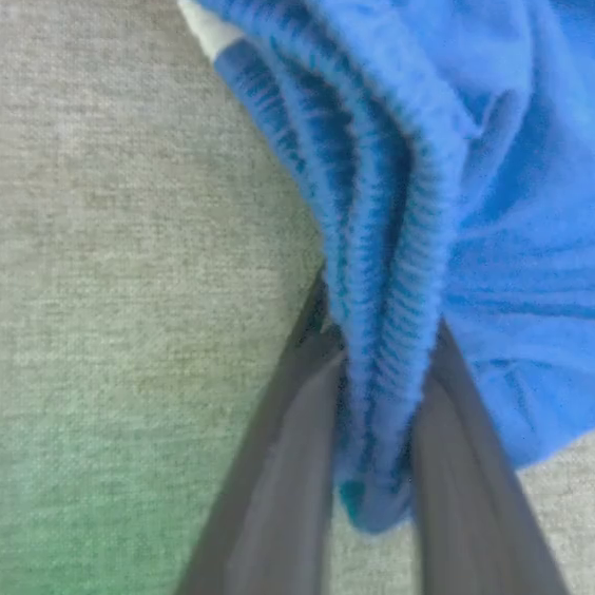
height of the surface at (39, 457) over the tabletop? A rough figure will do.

Its height is 0 in.

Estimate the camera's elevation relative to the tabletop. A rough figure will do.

The camera is at 4 in.

